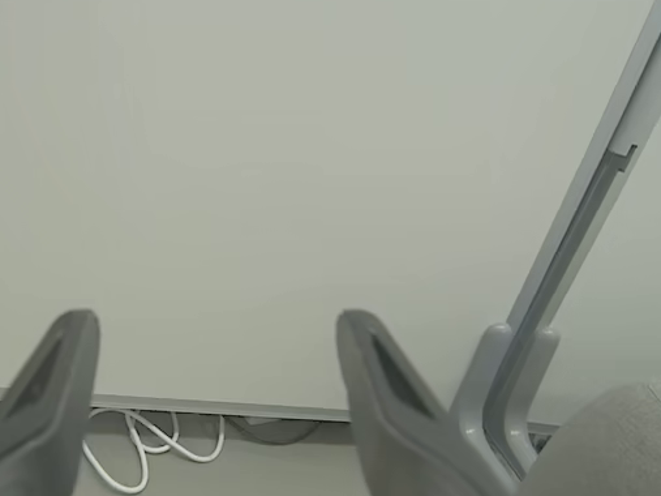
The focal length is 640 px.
Q: Estimate how far the surface at (0,259) lies from the surface at (270,411) in the physical scene.
A: 40.1 cm.
Q: What's the distance from my viewpoint to the surface at (129,426)?
A: 82.2 cm.
Q: Is the surface at (411,195) or the surface at (0,259) the nearer one?
A: The surface at (0,259).
Q: I need to know which of the surface at (556,149) and the surface at (629,317) is farther from the camera.
A: The surface at (629,317).
Q: how far away is the surface at (597,89) from the camera in this shot
A: 78.1 cm.
